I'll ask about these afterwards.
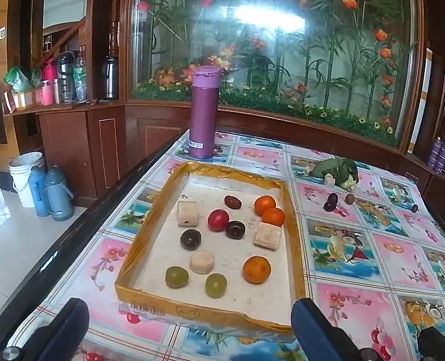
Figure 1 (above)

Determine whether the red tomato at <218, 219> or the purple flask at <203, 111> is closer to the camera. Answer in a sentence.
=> In this photo, of the red tomato at <218, 219> and the purple flask at <203, 111>, the one closer to the camera is the red tomato.
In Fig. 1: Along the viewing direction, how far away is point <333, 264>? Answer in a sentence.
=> The distance from the camera to point <333, 264> is 32.7 cm.
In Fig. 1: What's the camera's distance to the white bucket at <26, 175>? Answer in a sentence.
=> The white bucket at <26, 175> appears at a camera distance of 137.1 cm.
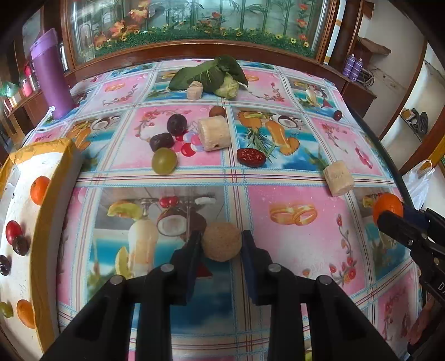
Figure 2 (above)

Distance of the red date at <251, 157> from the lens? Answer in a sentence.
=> The camera is separated from the red date at <251, 157> by 16.3 cm.
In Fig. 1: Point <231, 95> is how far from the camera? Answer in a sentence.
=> The range from the camera to point <231, 95> is 143.0 cm.
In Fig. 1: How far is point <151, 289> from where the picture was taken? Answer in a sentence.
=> Point <151, 289> has a depth from the camera of 24.5 cm.
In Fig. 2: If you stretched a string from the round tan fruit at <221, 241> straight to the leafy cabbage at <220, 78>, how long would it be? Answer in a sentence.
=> A straight line from the round tan fruit at <221, 241> to the leafy cabbage at <220, 78> would be 23.4 cm long.
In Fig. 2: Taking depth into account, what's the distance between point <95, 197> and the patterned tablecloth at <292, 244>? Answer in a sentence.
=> Taking depth into account, point <95, 197> and the patterned tablecloth at <292, 244> are 19.3 cm apart.
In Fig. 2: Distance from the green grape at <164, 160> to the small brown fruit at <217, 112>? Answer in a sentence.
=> Measured point to point, the small brown fruit at <217, 112> and the green grape at <164, 160> are 9.7 cm apart.
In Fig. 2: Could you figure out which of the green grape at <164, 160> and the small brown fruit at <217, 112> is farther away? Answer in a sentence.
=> Of the green grape at <164, 160> and the small brown fruit at <217, 112>, the one sitting further away is the small brown fruit.
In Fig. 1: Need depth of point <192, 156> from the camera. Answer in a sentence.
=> The camera sees point <192, 156> at a depth of 60.7 cm.
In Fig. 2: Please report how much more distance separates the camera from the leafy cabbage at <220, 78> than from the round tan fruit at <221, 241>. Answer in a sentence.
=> Behind the round tan fruit at <221, 241>, at a greater camera distance, sits the leafy cabbage at <220, 78>, by 11.0 cm.
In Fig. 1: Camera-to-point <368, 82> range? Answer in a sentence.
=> Point <368, 82> sits 130.8 cm from the camera.
